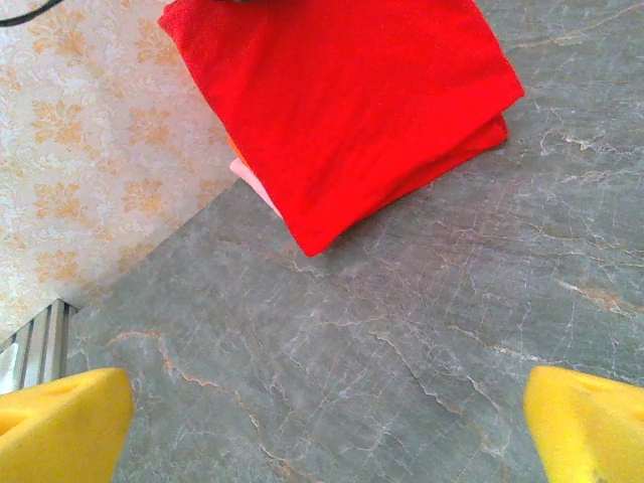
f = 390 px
Operator: Is the spot at pixel 407,465 or is the spot at pixel 37,289 the farther one from the camera?
Robot: spot at pixel 37,289
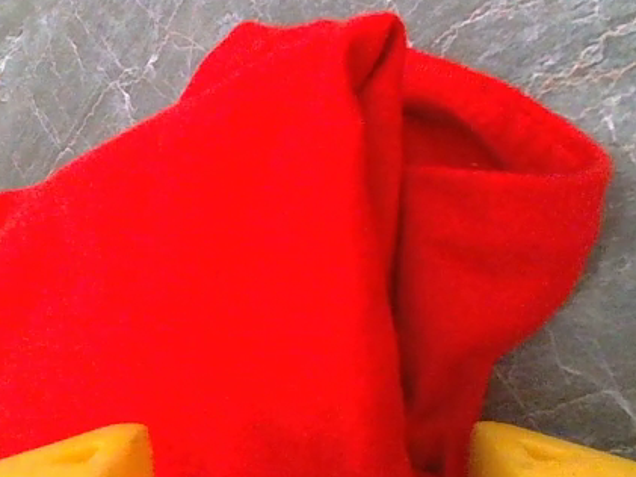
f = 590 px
Operator: Is the spot at pixel 100,369 or is the spot at pixel 580,204 the farther one from the camera?
Robot: spot at pixel 100,369
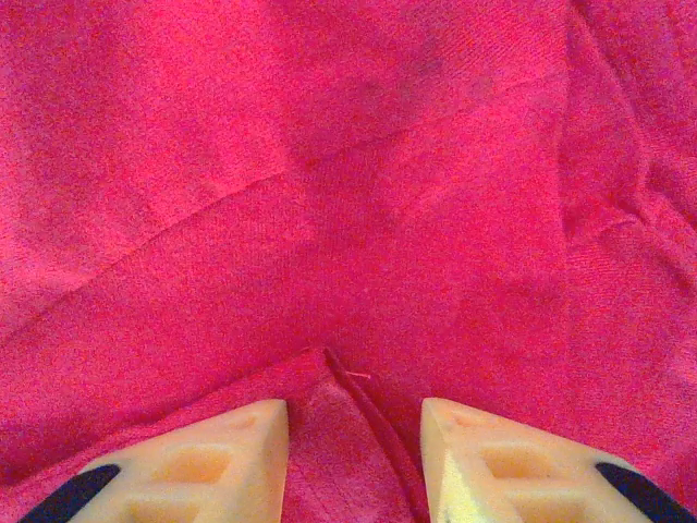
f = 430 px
Operator: Is the spot at pixel 545,458 or is the spot at pixel 676,412 the farther one from the camera?
Robot: spot at pixel 676,412
